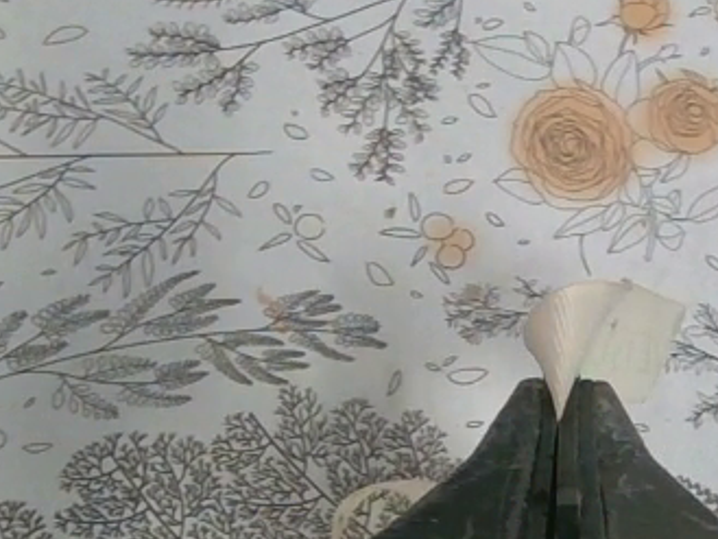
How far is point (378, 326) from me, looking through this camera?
27.4 centimetres from the camera.

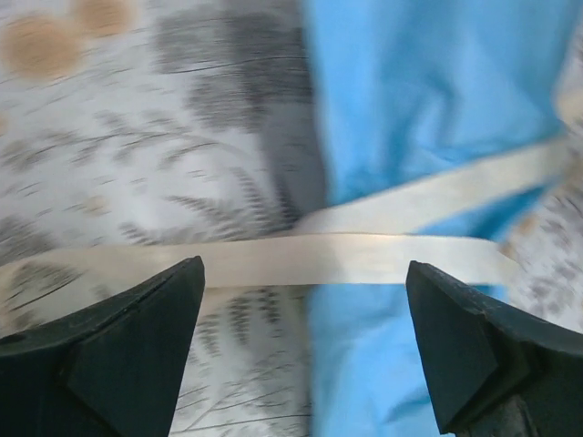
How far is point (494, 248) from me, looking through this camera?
22.6 centimetres from the camera.

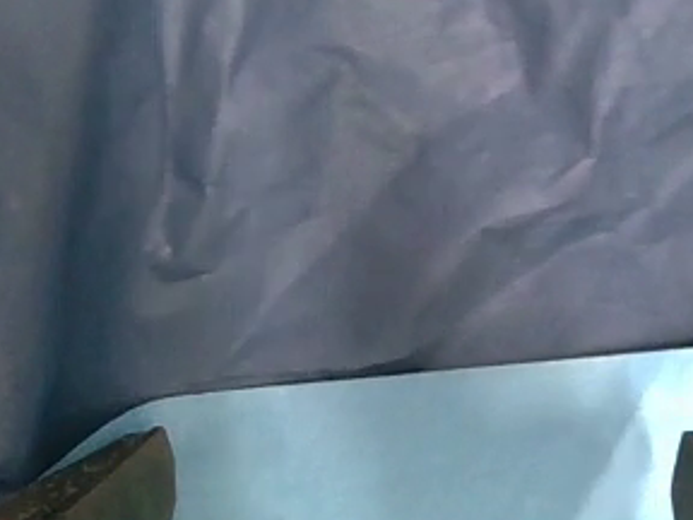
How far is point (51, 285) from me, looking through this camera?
14.8 centimetres from the camera.

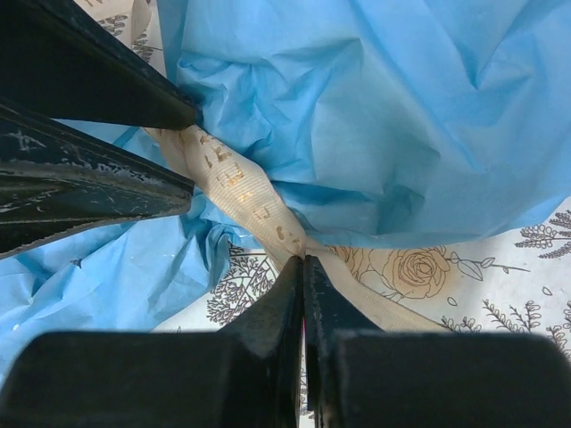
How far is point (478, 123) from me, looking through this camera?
10.7 centimetres from the camera.

